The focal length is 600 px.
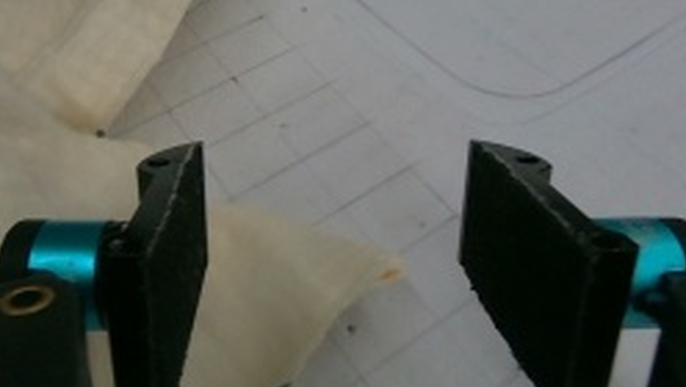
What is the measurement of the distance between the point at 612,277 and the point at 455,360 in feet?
0.259

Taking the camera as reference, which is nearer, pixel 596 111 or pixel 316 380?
pixel 316 380

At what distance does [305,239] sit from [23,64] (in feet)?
0.353

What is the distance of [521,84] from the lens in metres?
0.195

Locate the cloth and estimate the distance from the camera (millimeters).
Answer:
(297, 252), 134 millimeters

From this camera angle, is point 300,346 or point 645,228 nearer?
point 645,228

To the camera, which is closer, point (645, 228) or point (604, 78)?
point (645, 228)

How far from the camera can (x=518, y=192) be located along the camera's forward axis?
0.089 meters

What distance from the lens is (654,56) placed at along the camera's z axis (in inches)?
8.08

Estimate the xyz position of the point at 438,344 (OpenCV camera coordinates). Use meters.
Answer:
(0.022, 0.036, 0.148)

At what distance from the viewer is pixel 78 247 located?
74 mm

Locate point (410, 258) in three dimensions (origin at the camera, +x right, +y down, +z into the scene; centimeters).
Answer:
(1.7, 1.7, 15.9)

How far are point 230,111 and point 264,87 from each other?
0.047 ft

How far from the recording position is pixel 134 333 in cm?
7.1

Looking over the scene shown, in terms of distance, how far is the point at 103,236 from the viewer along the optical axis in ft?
0.246

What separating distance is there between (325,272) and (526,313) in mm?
53

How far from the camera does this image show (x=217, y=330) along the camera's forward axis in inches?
5.09

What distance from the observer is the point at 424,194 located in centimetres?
17.1
